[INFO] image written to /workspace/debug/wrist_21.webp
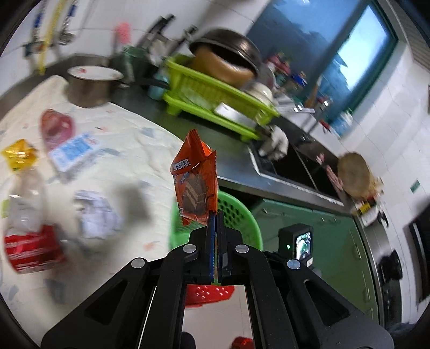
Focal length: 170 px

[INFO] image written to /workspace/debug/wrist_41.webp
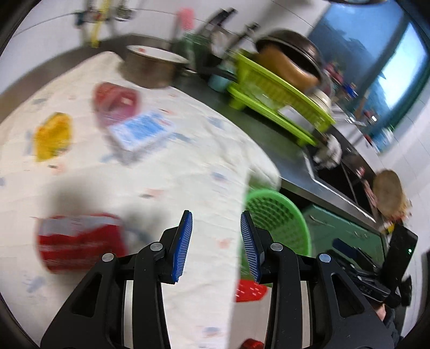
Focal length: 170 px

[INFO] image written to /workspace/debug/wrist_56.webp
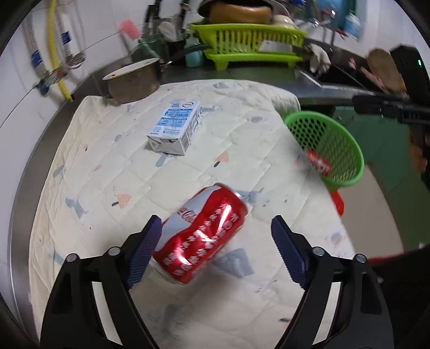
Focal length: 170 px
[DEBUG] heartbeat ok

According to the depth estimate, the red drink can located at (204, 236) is 5.7 in from the camera.
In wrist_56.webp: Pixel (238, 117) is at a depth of 12.6 in.
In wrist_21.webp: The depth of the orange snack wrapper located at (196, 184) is 5.7 in.
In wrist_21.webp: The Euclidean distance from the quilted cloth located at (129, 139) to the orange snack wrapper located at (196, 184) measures 11.7 in.
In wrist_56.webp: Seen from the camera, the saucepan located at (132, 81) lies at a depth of 13.7 in.
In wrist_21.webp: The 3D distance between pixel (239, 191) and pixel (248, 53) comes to 17.0 in.
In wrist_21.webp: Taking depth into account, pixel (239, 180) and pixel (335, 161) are 47.2 in apart.
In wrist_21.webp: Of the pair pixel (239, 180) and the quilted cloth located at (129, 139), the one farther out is pixel (239, 180).
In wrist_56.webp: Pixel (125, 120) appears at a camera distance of 14.0 in.
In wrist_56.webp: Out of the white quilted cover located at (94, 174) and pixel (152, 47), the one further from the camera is pixel (152, 47).
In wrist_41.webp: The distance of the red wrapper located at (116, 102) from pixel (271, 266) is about 12.2 in.
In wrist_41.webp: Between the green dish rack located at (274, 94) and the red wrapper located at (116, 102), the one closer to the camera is the red wrapper.
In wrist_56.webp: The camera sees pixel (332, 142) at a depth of 17.9 in.
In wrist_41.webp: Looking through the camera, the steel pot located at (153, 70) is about 13.6 in away.
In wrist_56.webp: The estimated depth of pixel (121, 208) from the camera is 8.8 in.
